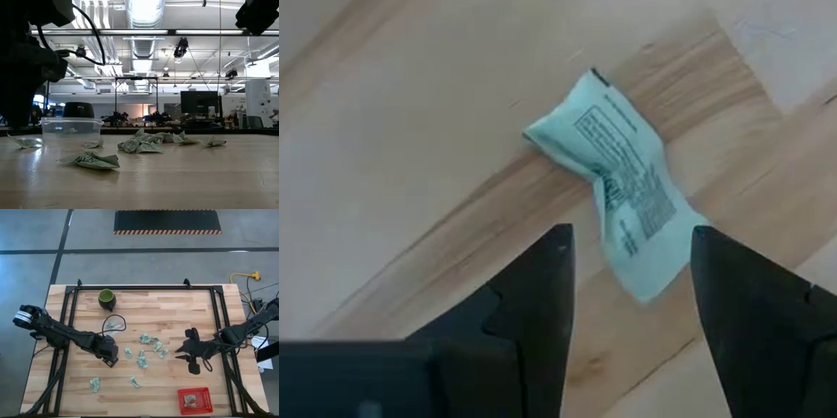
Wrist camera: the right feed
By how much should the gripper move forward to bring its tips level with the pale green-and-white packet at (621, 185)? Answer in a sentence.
The forward distance from the fingertips along the approach axis to the pale green-and-white packet at (621, 185) is 21 mm.
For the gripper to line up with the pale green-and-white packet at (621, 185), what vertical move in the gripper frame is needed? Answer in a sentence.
Looking through the wrist camera, the vertical separation between the gripper's forward line and the pale green-and-white packet at (621, 185) is 7 mm up.
